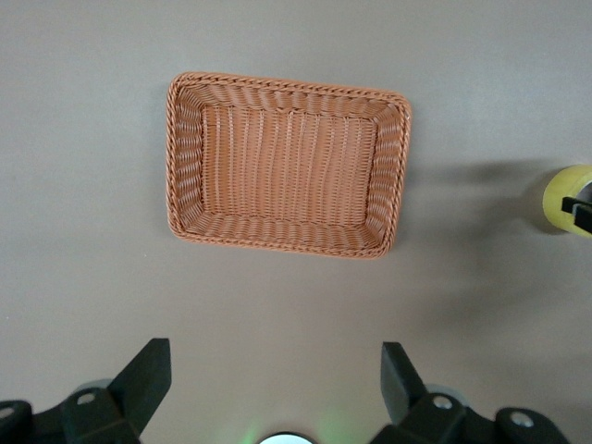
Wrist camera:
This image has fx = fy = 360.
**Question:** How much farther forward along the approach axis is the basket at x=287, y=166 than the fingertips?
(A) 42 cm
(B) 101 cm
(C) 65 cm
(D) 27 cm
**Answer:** A

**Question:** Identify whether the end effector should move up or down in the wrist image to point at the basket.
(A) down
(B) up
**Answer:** B

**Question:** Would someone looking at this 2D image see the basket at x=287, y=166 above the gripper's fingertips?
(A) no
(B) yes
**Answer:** B

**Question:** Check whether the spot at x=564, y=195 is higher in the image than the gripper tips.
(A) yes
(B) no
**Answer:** A

